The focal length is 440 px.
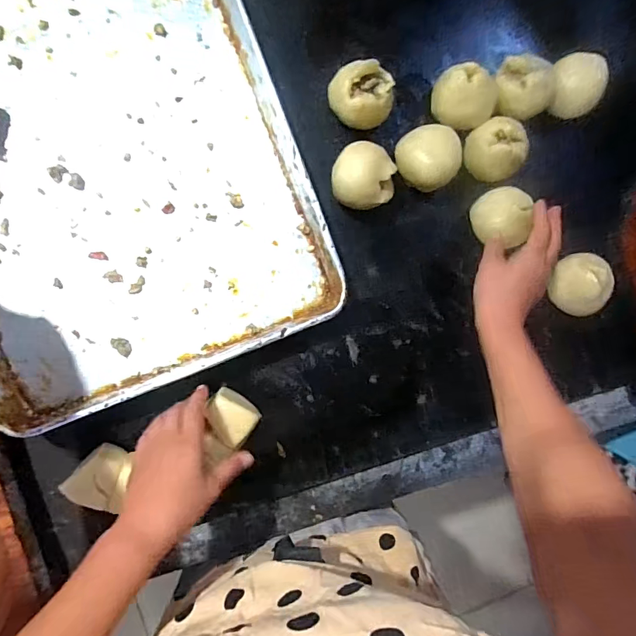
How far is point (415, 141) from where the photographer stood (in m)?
0.52

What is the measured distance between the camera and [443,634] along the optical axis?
23.9 centimetres

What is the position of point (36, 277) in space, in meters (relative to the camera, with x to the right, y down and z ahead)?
(-0.322, -0.047, 0.502)

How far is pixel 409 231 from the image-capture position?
56.3 cm

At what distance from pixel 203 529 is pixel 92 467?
6.50 inches

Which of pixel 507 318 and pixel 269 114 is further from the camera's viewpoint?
pixel 269 114

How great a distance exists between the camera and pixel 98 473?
474 mm

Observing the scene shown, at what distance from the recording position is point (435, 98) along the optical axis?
0.54 metres

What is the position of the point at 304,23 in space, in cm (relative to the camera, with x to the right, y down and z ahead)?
(-1.6, -36.1, 53.8)

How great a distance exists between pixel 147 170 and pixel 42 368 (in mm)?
259

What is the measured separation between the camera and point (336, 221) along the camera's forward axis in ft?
1.81

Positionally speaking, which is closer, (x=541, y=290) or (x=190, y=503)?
(x=190, y=503)

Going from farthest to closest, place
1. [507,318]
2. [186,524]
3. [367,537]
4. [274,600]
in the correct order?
[367,537] → [507,318] → [186,524] → [274,600]

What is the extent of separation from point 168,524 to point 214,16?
1.844 ft

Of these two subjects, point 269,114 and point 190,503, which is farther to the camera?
point 269,114

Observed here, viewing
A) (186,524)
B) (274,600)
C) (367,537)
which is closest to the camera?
(274,600)

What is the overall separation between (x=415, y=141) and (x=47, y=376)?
0.51m

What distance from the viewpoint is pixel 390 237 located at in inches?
22.03

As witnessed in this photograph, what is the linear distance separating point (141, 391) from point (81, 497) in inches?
5.17

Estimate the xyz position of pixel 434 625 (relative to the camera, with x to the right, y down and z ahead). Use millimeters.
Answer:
(65, 172, 245)

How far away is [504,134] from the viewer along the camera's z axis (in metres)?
0.52

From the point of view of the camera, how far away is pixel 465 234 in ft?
1.87

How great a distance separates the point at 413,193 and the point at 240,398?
333mm
